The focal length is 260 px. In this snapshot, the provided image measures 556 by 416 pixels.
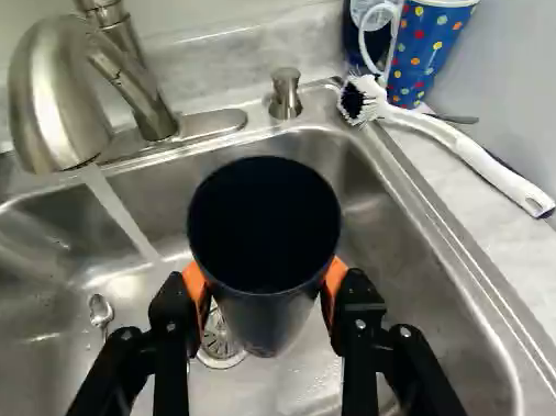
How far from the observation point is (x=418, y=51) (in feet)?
1.10

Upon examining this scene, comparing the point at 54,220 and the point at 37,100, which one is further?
the point at 54,220

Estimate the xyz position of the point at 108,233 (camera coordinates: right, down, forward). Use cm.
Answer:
(-28.4, 4.2, 42.0)

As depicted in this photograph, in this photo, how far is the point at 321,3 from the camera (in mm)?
411

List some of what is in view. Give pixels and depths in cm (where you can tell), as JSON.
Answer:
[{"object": "sink", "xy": [444, 338], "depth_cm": 29.9}, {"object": "dark cup", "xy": [266, 250], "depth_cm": 21.1}, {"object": "stream", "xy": [125, 217]}, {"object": "faucet", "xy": [56, 97], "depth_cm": 13.2}]

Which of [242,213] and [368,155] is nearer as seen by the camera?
[242,213]

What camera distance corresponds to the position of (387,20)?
34.3 cm

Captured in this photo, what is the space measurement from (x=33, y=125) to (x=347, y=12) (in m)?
0.42

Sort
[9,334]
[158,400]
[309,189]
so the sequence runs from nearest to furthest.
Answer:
1. [158,400]
2. [309,189]
3. [9,334]

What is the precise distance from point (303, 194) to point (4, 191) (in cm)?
43.3

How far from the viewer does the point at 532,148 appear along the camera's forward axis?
303mm

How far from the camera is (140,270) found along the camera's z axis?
47.5cm

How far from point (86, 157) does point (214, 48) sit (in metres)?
0.34

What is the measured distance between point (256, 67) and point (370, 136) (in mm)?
219

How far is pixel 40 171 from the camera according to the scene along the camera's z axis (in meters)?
0.13

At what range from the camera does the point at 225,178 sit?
0.16 meters

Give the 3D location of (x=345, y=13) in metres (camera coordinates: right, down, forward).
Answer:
(0.099, -0.286, 0.392)

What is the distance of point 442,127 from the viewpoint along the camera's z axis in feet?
1.16
